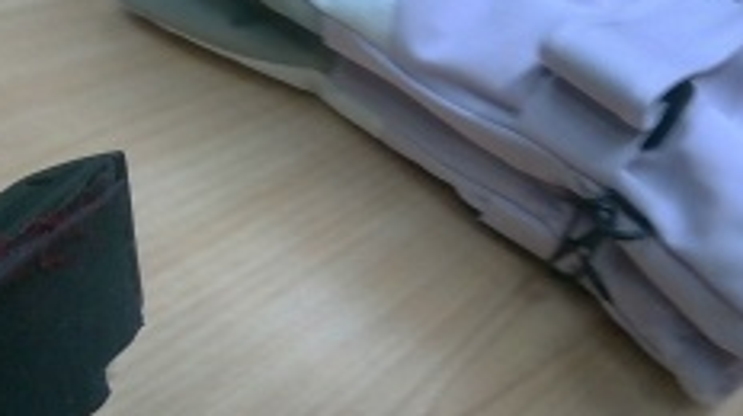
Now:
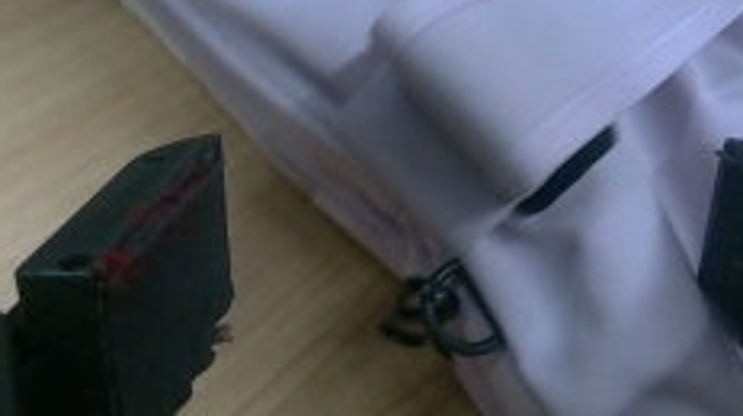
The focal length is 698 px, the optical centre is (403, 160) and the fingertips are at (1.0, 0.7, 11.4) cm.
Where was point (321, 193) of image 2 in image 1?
[494, 198]
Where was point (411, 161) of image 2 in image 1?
[567, 130]
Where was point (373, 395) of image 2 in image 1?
[539, 350]
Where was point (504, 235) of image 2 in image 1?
[634, 166]
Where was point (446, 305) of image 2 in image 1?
[608, 214]
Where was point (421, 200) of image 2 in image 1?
[578, 152]
